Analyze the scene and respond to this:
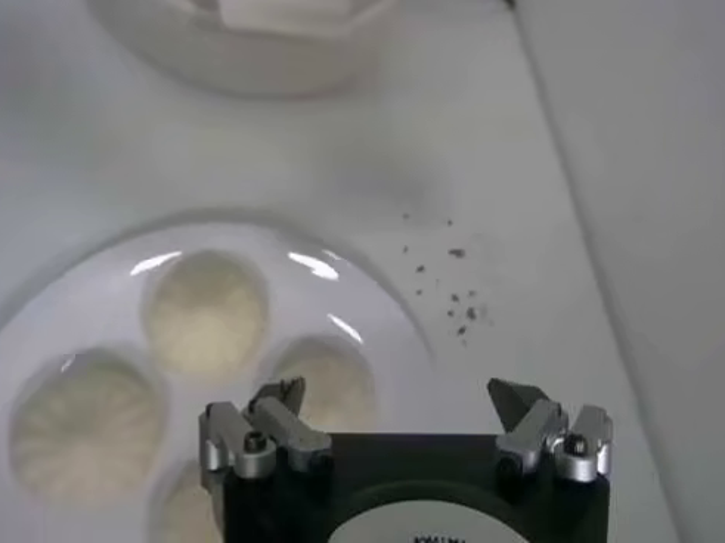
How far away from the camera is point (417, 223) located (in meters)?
0.419

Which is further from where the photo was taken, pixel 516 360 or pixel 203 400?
pixel 516 360

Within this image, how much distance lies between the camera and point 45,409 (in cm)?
30.2

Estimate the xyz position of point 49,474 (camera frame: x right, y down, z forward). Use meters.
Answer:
(-0.190, 0.123, 0.296)

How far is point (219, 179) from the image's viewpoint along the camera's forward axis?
0.383 metres

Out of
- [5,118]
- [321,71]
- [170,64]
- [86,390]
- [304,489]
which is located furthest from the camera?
[321,71]

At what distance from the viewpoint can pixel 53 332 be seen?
1.013 feet

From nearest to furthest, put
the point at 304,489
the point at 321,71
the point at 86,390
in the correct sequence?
1. the point at 304,489
2. the point at 86,390
3. the point at 321,71

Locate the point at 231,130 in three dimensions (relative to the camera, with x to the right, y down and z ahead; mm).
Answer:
(-106, -114, 396)

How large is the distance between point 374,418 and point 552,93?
1.226ft

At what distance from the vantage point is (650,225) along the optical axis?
43.6cm

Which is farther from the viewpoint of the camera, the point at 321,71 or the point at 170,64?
the point at 321,71

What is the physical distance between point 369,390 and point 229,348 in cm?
10.9

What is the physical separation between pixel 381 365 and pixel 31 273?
0.254 m

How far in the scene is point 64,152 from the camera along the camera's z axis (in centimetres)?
35.8

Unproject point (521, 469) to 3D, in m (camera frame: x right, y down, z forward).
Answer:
(0.048, 0.060, 0.143)

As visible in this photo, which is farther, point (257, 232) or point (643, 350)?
point (643, 350)

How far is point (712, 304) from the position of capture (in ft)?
1.265

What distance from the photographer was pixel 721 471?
395 millimetres

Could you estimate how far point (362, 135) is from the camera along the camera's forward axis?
426 mm

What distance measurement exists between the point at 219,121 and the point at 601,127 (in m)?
0.360

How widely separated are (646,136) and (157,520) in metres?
0.493

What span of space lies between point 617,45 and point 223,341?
17.01 inches
